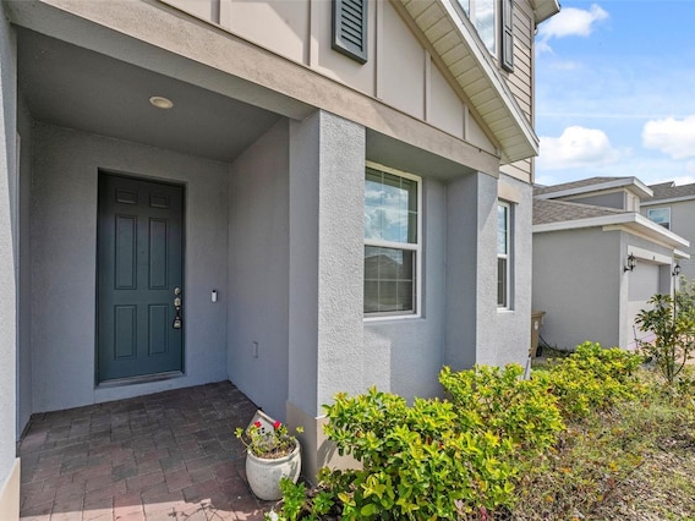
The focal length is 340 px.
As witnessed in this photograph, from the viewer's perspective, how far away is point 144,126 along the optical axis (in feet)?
12.5

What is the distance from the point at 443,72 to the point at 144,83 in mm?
3250

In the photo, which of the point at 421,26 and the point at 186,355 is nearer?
the point at 421,26

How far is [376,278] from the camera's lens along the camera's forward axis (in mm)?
4145

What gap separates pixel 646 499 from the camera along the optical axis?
2.84 meters

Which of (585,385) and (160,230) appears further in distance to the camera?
(160,230)

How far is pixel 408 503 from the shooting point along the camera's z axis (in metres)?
2.04

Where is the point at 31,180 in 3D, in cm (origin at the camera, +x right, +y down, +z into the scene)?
(-358, -91, 366)

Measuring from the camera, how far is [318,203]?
114 inches

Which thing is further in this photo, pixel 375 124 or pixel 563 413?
pixel 563 413

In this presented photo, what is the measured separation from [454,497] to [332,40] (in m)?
3.63

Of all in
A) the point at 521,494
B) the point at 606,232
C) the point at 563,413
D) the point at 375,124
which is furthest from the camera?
the point at 606,232

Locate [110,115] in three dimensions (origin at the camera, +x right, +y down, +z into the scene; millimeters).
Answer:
(-2569, -1569, 3534)

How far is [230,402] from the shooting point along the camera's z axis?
14.0 feet

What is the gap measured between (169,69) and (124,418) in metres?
3.73

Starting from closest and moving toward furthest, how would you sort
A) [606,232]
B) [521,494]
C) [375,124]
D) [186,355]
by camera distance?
[521,494] → [375,124] → [186,355] → [606,232]

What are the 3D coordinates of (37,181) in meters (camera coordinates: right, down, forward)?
(-3.58, -0.91, 3.73)

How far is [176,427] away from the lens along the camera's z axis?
11.9 ft

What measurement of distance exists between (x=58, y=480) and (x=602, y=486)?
177 inches

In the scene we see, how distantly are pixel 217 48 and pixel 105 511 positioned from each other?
11.4 feet

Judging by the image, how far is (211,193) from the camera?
4.90 m

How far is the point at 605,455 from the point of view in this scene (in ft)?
10.6

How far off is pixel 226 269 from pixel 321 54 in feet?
10.6
